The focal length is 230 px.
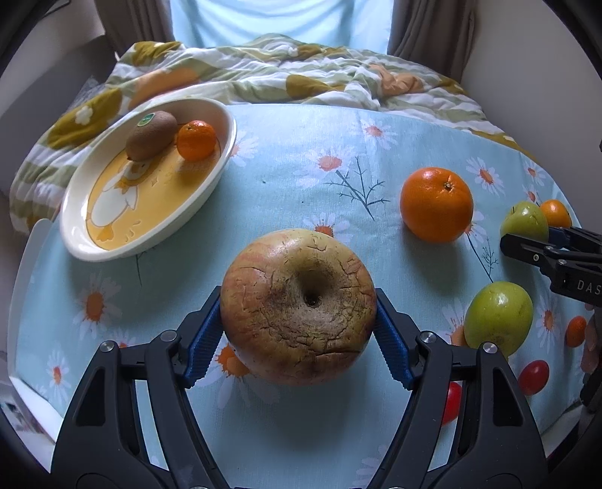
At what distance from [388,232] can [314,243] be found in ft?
0.30

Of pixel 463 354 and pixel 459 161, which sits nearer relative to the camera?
pixel 463 354

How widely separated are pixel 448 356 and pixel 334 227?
11.9 cm

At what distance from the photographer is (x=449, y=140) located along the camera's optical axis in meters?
0.23

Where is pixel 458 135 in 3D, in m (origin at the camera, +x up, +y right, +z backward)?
(0.126, 0.211, -0.238)

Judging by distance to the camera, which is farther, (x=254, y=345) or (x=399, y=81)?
(x=399, y=81)

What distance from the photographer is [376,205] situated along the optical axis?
6.91 inches

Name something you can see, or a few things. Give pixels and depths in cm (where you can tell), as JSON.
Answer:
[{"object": "worktop", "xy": [286, 151], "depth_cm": 20.7}, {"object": "orange", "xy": [437, 205], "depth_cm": 12.9}, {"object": "large cracked brownish apple", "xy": [297, 304], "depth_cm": 8.0}, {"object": "oval duck-pattern dish", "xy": [86, 240]}, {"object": "small mandarin", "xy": [197, 138], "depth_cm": 17.1}, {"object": "kiwi", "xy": [149, 133], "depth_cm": 17.7}]

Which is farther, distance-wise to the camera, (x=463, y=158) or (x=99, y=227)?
(x=463, y=158)

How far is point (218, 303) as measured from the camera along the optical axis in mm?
93

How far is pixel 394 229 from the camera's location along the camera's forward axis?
0.17m

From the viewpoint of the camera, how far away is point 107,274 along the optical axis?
0.468ft

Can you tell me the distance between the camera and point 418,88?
647mm

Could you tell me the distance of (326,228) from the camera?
16.6 cm

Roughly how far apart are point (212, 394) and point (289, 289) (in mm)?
95

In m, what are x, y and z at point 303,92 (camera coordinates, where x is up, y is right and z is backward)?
(0.378, 0.012, -0.560)

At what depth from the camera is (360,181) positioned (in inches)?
7.41

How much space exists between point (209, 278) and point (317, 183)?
0.11m
